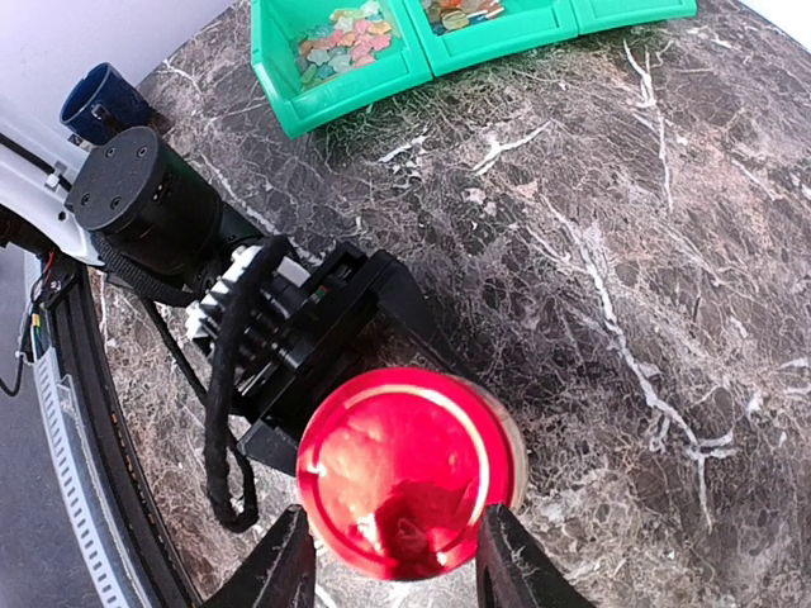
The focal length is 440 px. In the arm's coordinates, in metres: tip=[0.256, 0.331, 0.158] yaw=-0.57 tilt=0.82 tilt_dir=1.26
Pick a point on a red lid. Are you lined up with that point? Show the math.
Red lid: pixel (403, 452)
Where the gripper would land if lowered vertically: (412, 514)
Gap right in the picture: about -0.002 m
Gap up in the picture: about 0.018 m
Picture right, in the arm's axes = (cos(yaw), sin(yaw)) = (cos(-0.57), sin(-0.57)) = (0.842, -0.540)
Picture up, in the arm's axes = (-sin(yaw), cos(yaw)) = (0.540, 0.842)
Move = gap right * picture right + gap up * picture up = -0.002 * (0.842, -0.540) + 0.018 * (0.540, 0.842) = (0.008, 0.016) m
Target = tip + move = (0.256, 0.331) + (0.008, 0.016) = (0.264, 0.347) m
Length of the move = sqrt(0.008^2 + 0.016^2) = 0.018 m
Lined up (within 0.02 m)? 0.018 < 0.02, so yes
